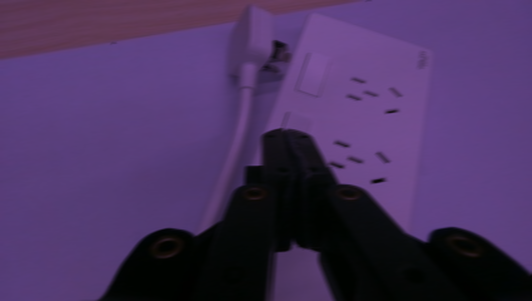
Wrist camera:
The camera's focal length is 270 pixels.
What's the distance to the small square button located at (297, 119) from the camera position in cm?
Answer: ~15.0cm
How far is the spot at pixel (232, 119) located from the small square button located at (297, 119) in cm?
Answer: ~4.7cm
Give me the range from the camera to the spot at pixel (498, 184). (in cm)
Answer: ~17.2cm
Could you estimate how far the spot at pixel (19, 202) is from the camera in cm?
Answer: ~14.7cm
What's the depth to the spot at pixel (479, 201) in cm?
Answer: ~16.7cm
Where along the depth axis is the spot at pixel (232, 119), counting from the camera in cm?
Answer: ~17.5cm
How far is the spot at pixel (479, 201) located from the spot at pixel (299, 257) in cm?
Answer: ~12.7cm
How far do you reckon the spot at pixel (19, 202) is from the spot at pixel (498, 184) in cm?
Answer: ~28.3cm
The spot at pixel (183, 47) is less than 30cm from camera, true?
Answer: Yes
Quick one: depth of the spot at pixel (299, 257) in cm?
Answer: ~12.2cm
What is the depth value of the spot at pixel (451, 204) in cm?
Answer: ~16.5cm
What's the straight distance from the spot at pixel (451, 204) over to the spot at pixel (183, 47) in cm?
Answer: ~20.4cm
